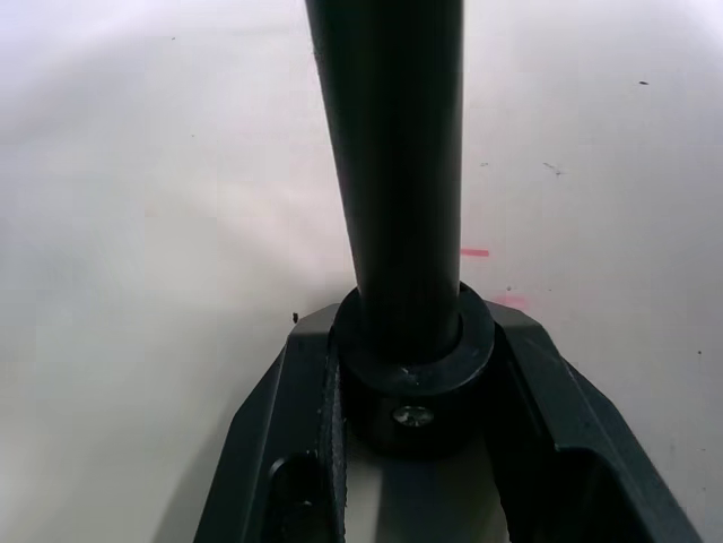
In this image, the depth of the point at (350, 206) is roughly 6.0 centimetres.
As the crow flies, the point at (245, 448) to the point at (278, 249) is 7.0 centimetres.
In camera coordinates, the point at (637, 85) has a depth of 17.1 centimetres.
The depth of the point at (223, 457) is 6.1 centimetres.
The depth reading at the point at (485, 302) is 8.4 centimetres.
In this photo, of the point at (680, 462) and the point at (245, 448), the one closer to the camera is the point at (245, 448).
